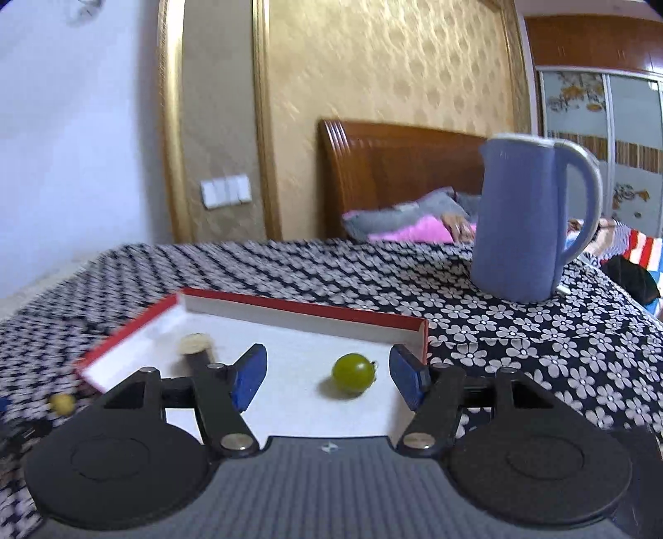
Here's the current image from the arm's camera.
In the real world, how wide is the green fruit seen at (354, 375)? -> Approximately 3.6 centimeters.
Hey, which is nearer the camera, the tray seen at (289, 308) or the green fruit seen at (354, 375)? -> The green fruit.
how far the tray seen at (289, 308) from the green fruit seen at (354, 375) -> Approximately 12.6 centimeters.
